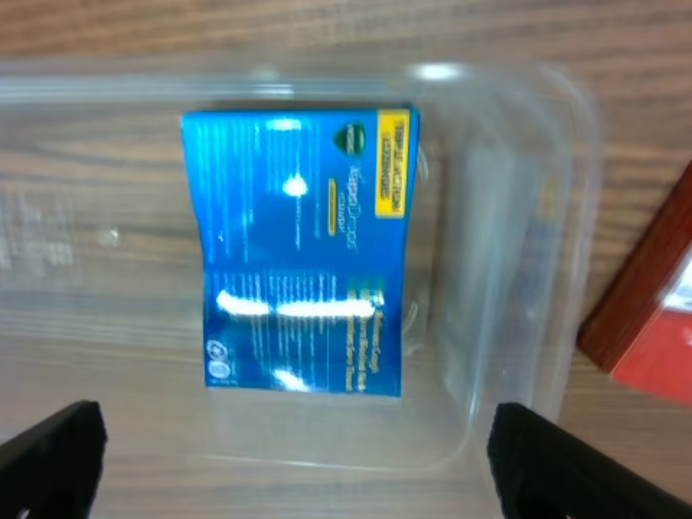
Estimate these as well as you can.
The horizontal offset in the image from the tool tip to the container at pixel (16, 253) is 13 centimetres to the left.
In the gripper's forward direction, the gap from the tips to the container measures 13 centimetres.
